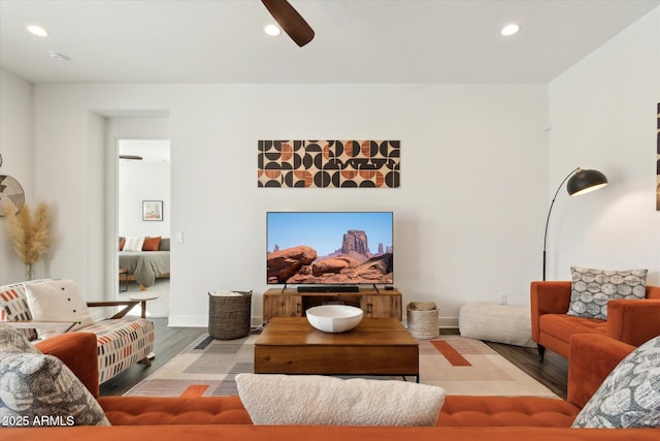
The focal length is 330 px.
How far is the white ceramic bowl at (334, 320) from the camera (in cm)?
223.8
